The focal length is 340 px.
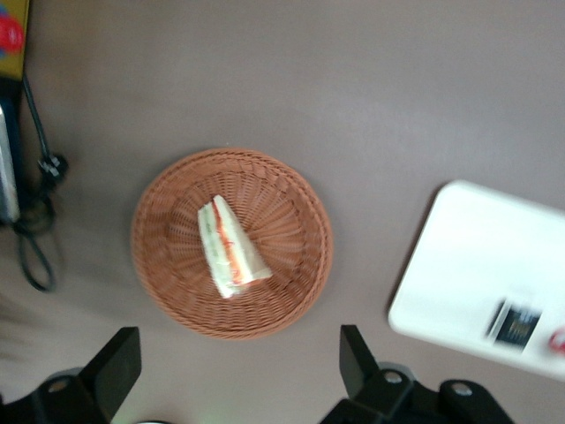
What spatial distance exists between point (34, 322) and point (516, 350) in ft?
2.732

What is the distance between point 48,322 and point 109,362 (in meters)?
0.602

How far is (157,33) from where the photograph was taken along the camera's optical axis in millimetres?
483

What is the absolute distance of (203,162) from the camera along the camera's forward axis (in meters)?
0.478

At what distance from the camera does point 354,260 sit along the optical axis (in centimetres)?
56.1

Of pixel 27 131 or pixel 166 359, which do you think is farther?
pixel 166 359

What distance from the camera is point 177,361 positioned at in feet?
1.985

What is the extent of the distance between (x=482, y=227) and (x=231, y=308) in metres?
0.425

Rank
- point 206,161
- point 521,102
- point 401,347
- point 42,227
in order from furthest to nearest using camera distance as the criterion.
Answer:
point 401,347, point 42,227, point 521,102, point 206,161

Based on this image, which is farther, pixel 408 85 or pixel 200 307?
pixel 200 307

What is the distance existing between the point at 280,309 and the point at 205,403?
25.6 centimetres

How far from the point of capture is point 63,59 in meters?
0.491

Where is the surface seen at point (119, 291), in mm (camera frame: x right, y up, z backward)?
(-279, -127, -574)

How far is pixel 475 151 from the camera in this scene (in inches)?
20.50

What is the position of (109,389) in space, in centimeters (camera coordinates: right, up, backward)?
(-6.0, -5.9, -11.7)

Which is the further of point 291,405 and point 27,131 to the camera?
point 291,405

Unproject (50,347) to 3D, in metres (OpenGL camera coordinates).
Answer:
(-0.413, -0.231, -0.599)

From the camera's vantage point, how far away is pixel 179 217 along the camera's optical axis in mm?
530

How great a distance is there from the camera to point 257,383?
2.019ft

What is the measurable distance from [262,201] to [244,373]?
0.317m

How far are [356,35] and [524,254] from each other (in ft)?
1.439

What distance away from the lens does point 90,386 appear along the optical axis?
0.108 meters

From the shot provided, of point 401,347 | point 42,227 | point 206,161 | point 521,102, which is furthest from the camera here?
point 401,347
